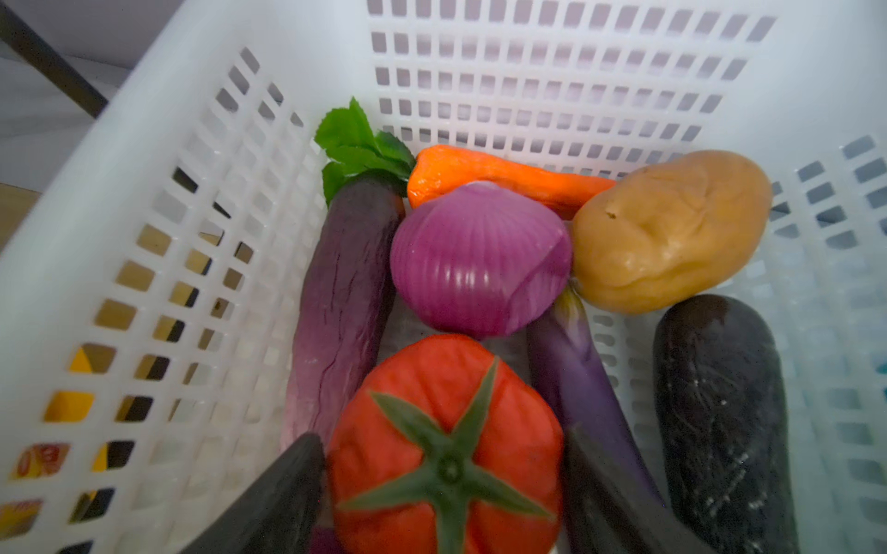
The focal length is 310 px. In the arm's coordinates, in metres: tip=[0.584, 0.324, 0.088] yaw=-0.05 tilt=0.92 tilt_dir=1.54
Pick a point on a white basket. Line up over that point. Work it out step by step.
White basket: at (583, 87)
Spot straight below the gripper: (434, 445)
Error right in the picture ≈ 0.071 m
Error up in the picture ≈ 0.140 m
Picture right, in the arm's axes = (cos(yaw), sin(yaw)) = (cos(-0.05), sin(-0.05)) = (0.999, -0.050)
Picture up, in the arm's axes = (-sin(yaw), cos(yaw)) = (0.050, 0.999)
Move = error right × picture right + error up × picture up = 0.071 × (0.999, -0.050) + 0.140 × (0.050, 0.999) = (0.078, 0.136) m
Target = tip + move = (0.584, 0.324) + (0.078, 0.136) = (0.662, 0.460) m
Distance to move = √(0.078² + 0.136²) = 0.157 m
Already lined up (within 0.02 m)? 0.157 ≥ 0.02, so no
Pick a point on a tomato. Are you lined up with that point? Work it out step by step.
Tomato: at (389, 518)
Spot straight below the gripper: (434, 445)
Error right in the picture ≈ -0.010 m
Error up in the picture ≈ -0.014 m
Picture right, in the arm's axes = (cos(yaw), sin(yaw)) = (cos(-0.05), sin(-0.05)) = (0.999, -0.050)
Picture up, in the arm's axes = (-sin(yaw), cos(yaw)) = (0.050, 0.999)
Move = error right × picture right + error up × picture up = -0.010 × (0.999, -0.050) + (-0.014) × (0.050, 0.999) = (-0.011, -0.013) m
Target = tip + move = (0.584, 0.324) + (-0.011, -0.013) = (0.573, 0.311) m
Distance to move = √((-0.011)² + (-0.013)²) = 0.017 m
Lined up (within 0.02 m)? 0.017 < 0.02, so yes
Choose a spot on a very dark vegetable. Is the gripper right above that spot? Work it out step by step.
Very dark vegetable: at (719, 377)
Spot straight below the gripper: (434, 445)
Error right in the picture ≈ 0.107 m
Error up in the picture ≈ 0.019 m
Picture right, in the arm's axes = (cos(yaw), sin(yaw)) = (cos(-0.05), sin(-0.05)) = (0.999, -0.050)
Picture up, in the arm's axes = (-sin(yaw), cos(yaw)) = (0.050, 0.999)
Move = error right × picture right + error up × picture up = 0.107 × (0.999, -0.050) + 0.019 × (0.050, 0.999) = (0.108, 0.014) m
Target = tip + move = (0.584, 0.324) + (0.108, 0.014) = (0.692, 0.338) m
Distance to move = √(0.108² + 0.014²) = 0.109 m
Lined up (within 0.02 m)? 0.109 ≥ 0.02, so no
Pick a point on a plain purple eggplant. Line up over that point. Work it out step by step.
Plain purple eggplant: at (571, 382)
Spot straight below the gripper: (434, 445)
Error right in the picture ≈ 0.052 m
Error up in the picture ≈ 0.019 m
Picture right, in the arm's axes = (cos(yaw), sin(yaw)) = (cos(-0.05), sin(-0.05)) = (0.999, -0.050)
Picture up, in the arm's axes = (-sin(yaw), cos(yaw)) = (0.050, 0.999)
Move = error right × picture right + error up × picture up = 0.052 × (0.999, -0.050) + 0.019 × (0.050, 0.999) = (0.053, 0.016) m
Target = tip + move = (0.584, 0.324) + (0.053, 0.016) = (0.637, 0.340) m
Distance to move = √(0.053² + 0.016²) = 0.055 m
Already lined up (within 0.02 m)? 0.055 ≥ 0.02, so no
